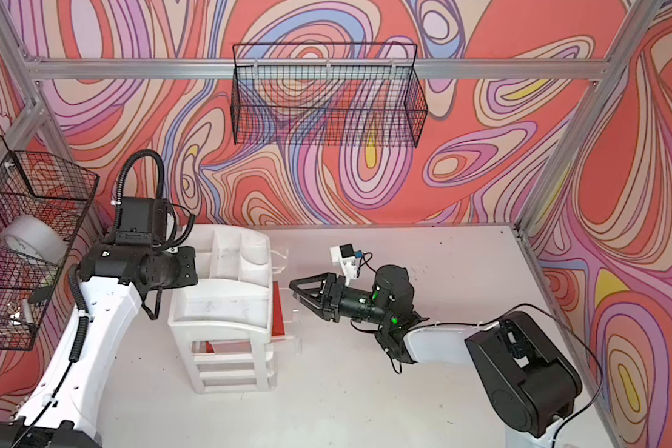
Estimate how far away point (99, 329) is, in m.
0.484
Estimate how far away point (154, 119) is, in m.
1.021
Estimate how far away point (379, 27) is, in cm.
88.5
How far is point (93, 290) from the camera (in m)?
0.518
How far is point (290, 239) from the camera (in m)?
1.254
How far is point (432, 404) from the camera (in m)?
0.907
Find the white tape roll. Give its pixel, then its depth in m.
(31, 237), 0.749 m
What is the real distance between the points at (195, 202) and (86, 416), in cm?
82.8
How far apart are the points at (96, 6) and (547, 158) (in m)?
1.064
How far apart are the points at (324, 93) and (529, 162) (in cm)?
55.7
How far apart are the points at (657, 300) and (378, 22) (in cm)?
73.7
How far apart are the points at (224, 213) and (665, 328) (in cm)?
99.2
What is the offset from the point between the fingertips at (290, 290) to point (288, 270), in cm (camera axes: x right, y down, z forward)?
-0.4, -3.8, 8.4
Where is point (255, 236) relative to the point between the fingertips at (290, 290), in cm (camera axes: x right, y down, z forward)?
-7.0, -10.6, 2.1
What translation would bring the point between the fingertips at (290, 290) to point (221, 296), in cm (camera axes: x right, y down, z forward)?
-13.1, 1.1, -3.2
